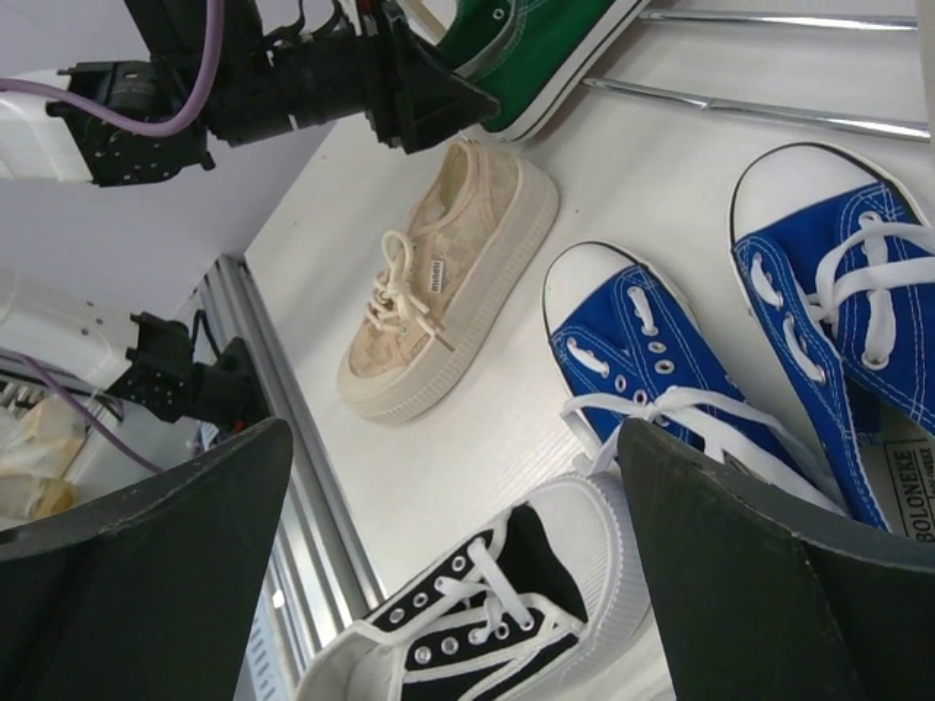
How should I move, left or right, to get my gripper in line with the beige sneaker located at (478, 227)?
right
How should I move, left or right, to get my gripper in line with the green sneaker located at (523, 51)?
right
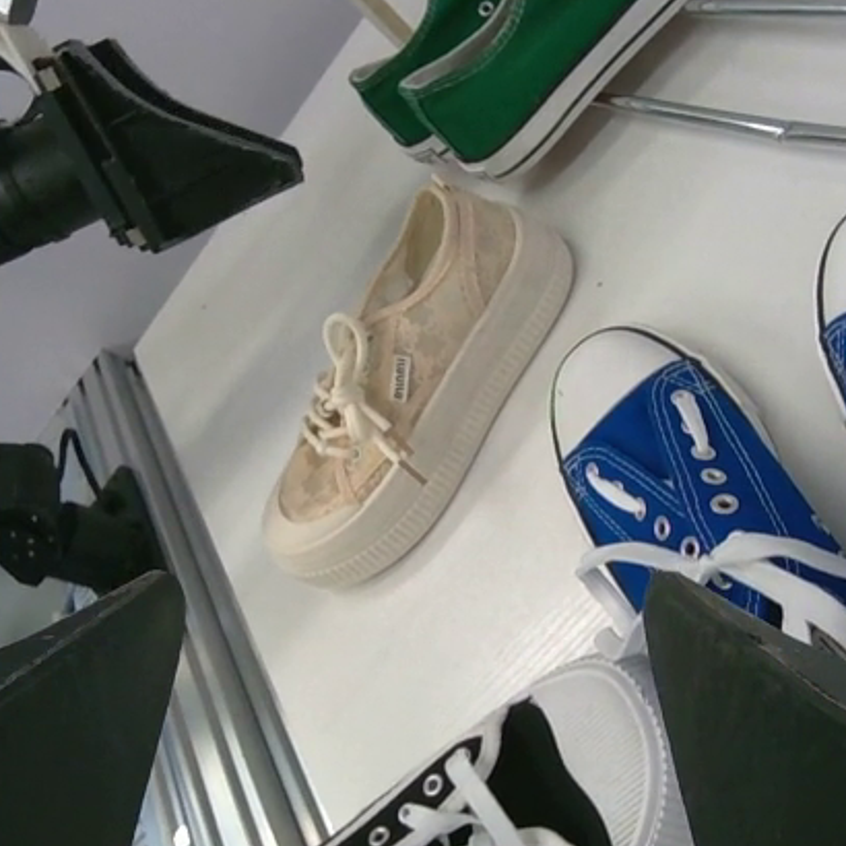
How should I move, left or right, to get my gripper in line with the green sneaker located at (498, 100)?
right
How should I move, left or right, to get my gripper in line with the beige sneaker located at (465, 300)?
right
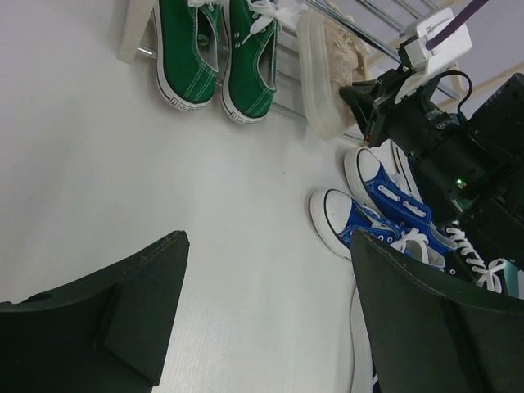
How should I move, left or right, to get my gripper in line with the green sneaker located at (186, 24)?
left
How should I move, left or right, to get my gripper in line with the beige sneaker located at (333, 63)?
right
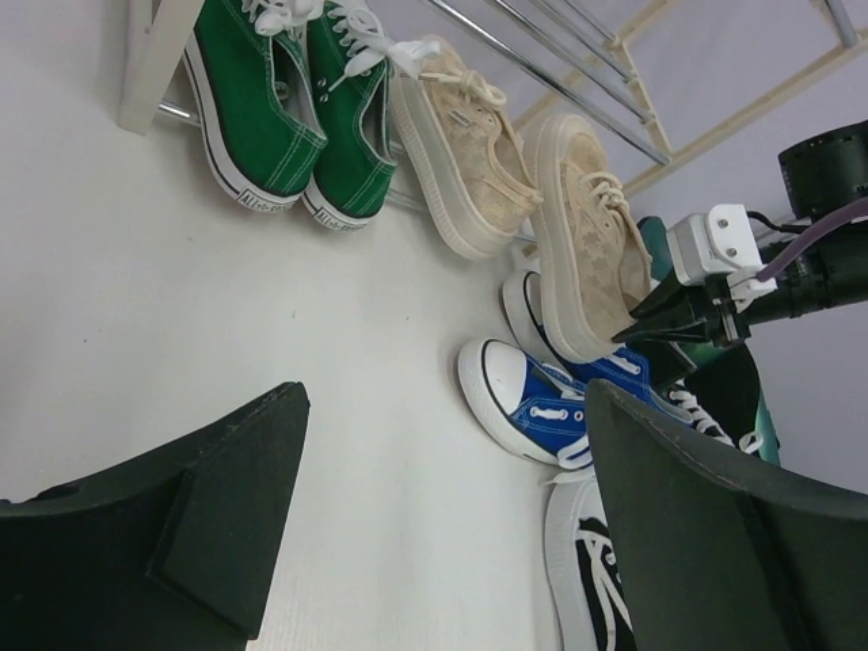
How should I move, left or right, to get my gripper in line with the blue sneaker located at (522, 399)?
right
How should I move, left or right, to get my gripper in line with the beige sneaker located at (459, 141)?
right
